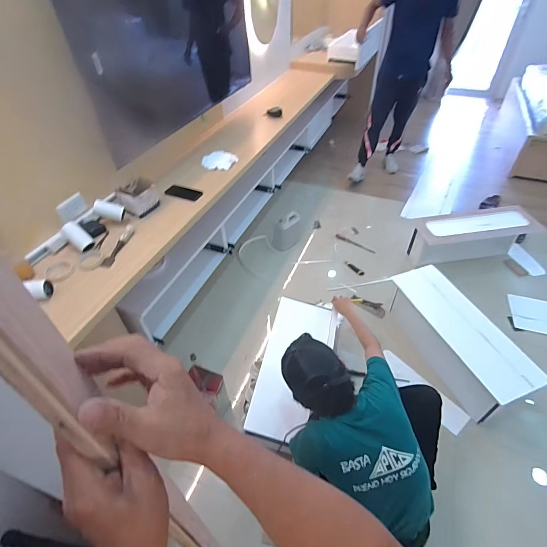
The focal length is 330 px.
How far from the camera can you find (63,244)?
1.180 meters

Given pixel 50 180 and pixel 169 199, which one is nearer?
pixel 50 180

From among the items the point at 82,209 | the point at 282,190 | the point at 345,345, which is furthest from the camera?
the point at 282,190

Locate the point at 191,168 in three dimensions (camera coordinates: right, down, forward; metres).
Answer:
(-0.392, -0.504, 1.589)

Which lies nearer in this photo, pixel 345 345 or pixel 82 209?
pixel 82 209

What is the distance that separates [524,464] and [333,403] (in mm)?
1072

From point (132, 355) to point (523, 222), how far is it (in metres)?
2.477

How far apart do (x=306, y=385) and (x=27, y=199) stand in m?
1.053

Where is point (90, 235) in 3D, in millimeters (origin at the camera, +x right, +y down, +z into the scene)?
(-655, -135, 1187)

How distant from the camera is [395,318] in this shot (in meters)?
1.776

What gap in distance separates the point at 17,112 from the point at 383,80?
237.7 centimetres

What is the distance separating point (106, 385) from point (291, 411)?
3.104ft

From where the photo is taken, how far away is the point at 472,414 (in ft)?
4.703

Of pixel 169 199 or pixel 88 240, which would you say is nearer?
pixel 88 240

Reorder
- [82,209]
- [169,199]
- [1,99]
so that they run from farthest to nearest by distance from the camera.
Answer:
[169,199]
[82,209]
[1,99]

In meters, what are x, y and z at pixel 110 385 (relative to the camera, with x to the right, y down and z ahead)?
(-0.172, 0.118, 0.350)

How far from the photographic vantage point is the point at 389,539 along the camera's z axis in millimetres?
330

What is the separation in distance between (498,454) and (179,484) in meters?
1.316

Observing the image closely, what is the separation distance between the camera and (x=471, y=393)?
1.439 m

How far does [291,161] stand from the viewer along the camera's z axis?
100.53 inches

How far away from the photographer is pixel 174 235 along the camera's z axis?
131.3cm

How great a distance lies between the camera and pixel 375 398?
0.961 m

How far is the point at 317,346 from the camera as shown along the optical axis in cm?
95.7
